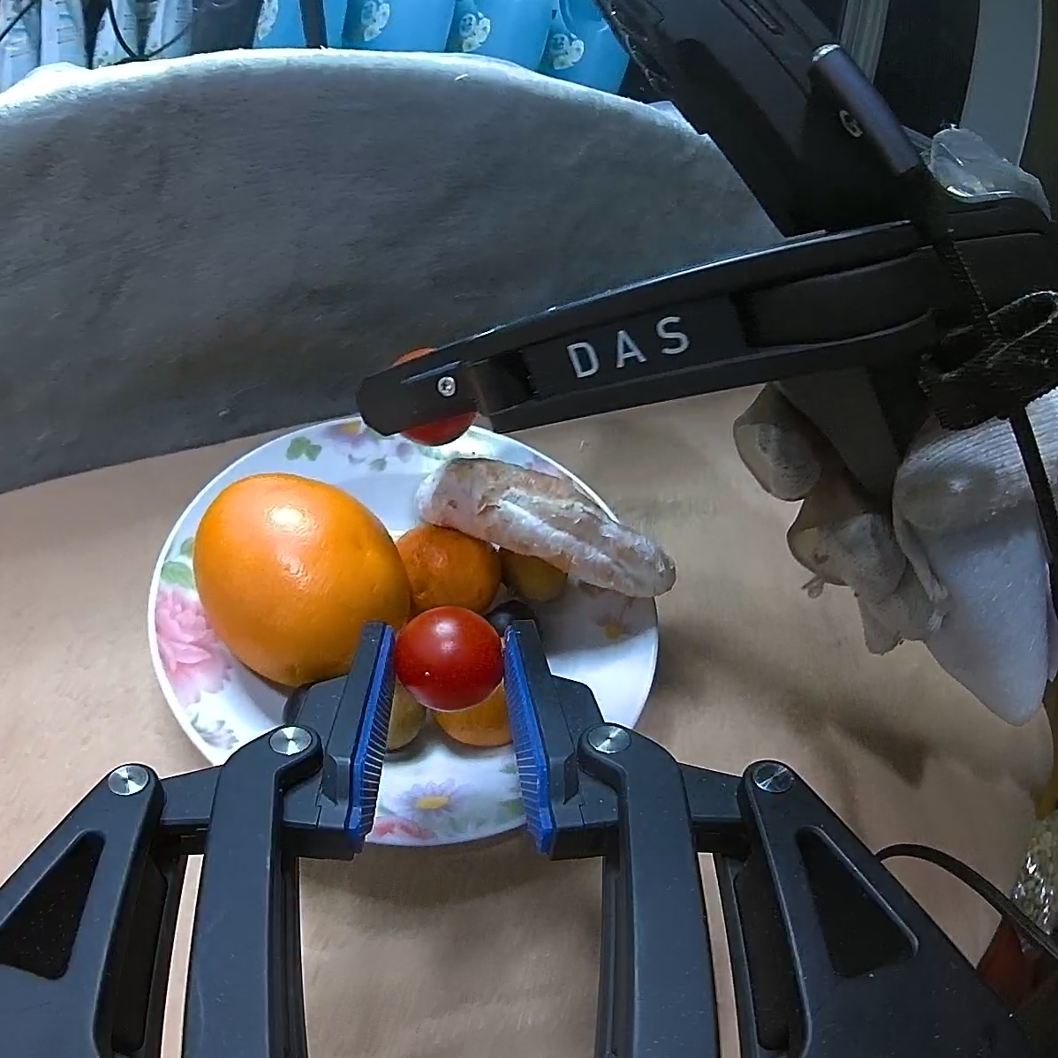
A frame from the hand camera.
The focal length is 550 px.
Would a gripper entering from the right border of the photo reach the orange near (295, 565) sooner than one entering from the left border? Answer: No.
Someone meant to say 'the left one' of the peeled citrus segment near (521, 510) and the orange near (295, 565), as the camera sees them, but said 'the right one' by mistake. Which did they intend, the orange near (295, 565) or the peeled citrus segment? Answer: The orange.
